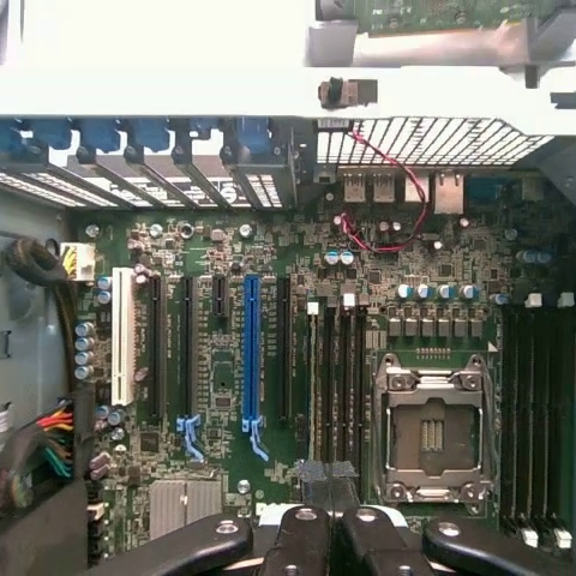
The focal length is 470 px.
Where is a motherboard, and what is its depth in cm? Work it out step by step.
Location: (258, 348)
Opposite edges: (77, 376), (559, 341)
Apparent size = √((559 - 77)² + (376 - 341)²) = 483 px
Real size ≈ 31.1 cm
Depth = focal length × real size / apparent size = 470 × 31.1 / 483 = 30.3 cm
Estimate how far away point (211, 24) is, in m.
0.321
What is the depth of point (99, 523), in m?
0.304
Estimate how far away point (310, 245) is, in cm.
30.8
